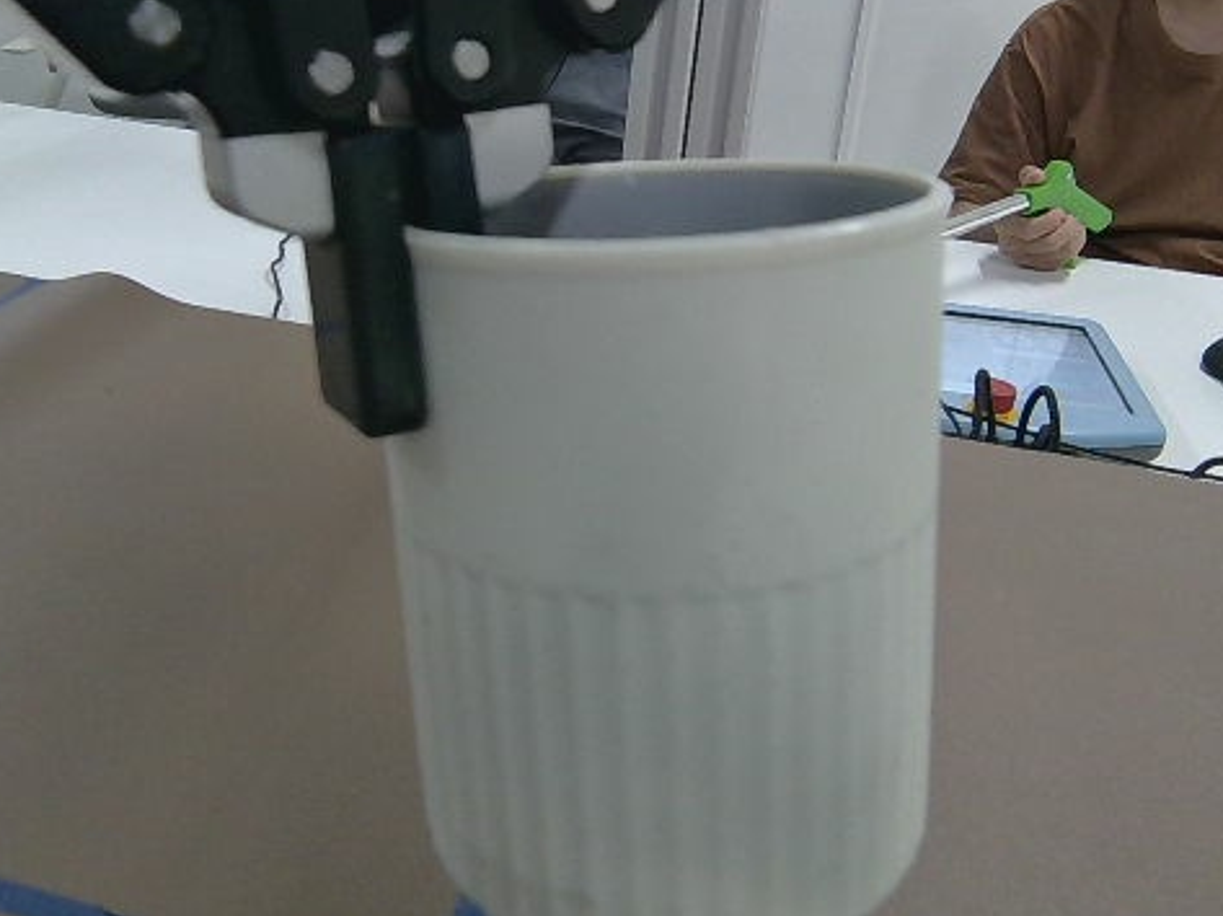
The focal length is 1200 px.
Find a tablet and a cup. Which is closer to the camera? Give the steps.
Tablet: at (1030, 350), depth ≈ 96.4 cm
Cup: at (663, 492), depth ≈ 14.5 cm
Depths: 14.5 < 96.4
Answer: cup
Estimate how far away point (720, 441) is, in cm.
14.3
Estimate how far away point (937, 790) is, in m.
0.413
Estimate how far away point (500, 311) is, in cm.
14.5
